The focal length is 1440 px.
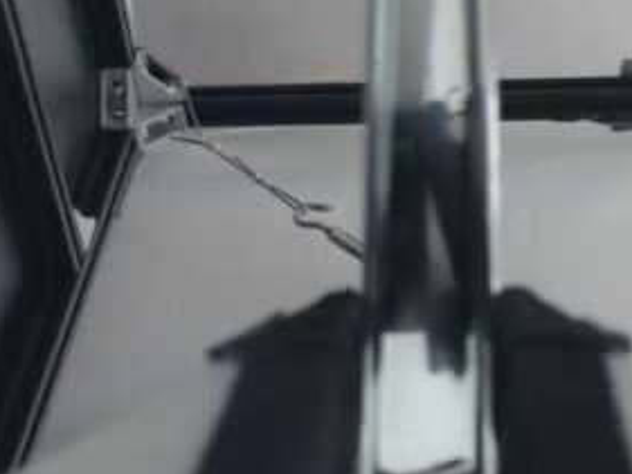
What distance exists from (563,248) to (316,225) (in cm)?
15.4

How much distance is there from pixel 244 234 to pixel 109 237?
0.269 ft

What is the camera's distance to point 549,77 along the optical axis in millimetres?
1008

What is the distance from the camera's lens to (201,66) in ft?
3.345

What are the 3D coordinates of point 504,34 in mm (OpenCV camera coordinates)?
(132, -141, 1008)

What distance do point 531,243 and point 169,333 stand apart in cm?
22.8

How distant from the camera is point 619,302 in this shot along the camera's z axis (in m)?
0.835

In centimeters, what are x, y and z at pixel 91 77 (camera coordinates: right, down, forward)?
(-14.2, -10.1, 93.2)

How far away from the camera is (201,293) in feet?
2.808

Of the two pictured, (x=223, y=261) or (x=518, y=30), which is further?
(x=518, y=30)

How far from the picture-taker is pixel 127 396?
79.0 cm

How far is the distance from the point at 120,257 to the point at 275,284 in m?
0.099

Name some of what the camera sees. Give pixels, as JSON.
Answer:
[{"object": "fork", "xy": [423, 228]}]

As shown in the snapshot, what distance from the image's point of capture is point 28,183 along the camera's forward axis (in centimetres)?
78.4

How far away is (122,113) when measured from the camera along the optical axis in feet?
3.124

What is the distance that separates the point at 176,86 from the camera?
3.183 ft
